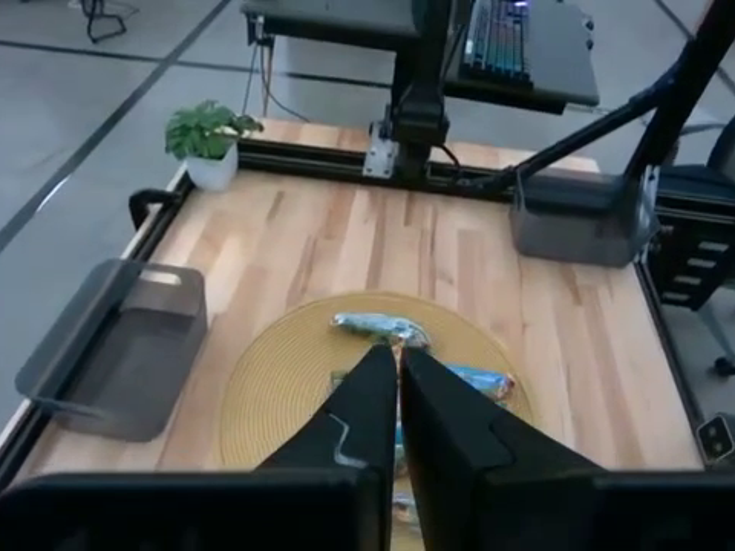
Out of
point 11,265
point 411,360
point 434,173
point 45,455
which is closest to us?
point 411,360

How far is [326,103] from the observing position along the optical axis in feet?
8.680

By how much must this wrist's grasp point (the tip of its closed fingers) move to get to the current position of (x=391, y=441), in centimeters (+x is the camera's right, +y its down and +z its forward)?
(-0.3, 0.2, -4.3)

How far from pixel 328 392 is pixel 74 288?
1483 mm

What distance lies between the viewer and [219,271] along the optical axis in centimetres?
69.9

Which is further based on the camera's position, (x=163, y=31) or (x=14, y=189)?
(x=163, y=31)

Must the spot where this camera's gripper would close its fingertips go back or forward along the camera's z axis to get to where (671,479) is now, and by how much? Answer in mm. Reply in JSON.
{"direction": "back", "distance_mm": 74}

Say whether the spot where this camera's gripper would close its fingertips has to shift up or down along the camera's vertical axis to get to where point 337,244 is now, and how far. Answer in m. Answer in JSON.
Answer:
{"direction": "up", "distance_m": 0.068}

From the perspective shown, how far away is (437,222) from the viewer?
2.652 ft

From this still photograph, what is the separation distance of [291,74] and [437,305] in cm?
254.3

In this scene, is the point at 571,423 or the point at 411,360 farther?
the point at 571,423

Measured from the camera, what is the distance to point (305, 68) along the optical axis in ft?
9.575

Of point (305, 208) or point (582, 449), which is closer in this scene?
point (582, 449)

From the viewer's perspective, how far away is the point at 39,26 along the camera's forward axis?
3113 millimetres

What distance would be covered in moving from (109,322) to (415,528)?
0.439 meters

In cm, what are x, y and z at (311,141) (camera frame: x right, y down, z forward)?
(-10.6, -25.2, 93.3)

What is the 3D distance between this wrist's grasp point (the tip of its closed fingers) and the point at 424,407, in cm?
2.9

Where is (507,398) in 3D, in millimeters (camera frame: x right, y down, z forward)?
(166, 146, 591)

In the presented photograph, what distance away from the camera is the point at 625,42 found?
3409mm

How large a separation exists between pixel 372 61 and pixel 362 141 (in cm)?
235.5

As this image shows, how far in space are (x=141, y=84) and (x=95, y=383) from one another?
8.493 feet

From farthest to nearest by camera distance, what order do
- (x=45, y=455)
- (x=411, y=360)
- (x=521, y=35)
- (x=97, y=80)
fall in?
(x=97, y=80)
(x=521, y=35)
(x=45, y=455)
(x=411, y=360)

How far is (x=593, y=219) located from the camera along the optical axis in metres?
0.829

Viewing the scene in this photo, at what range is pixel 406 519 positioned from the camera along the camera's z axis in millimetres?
477

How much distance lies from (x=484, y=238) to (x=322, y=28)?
1.887ft

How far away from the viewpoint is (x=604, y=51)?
3275 mm

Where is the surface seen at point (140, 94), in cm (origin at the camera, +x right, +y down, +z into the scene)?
(-122.0, -97.3, 261.5)
